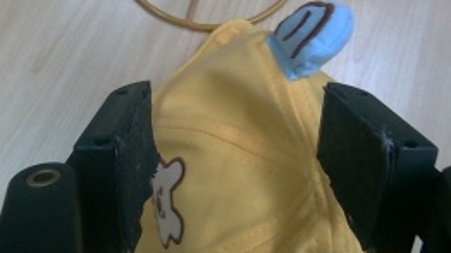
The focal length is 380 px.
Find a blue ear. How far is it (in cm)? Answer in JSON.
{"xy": [314, 33], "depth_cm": 15.3}
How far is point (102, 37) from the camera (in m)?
0.287
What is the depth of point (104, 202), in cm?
7.8
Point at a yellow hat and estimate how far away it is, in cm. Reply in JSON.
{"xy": [250, 241], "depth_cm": 14.8}
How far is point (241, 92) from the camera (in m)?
0.173
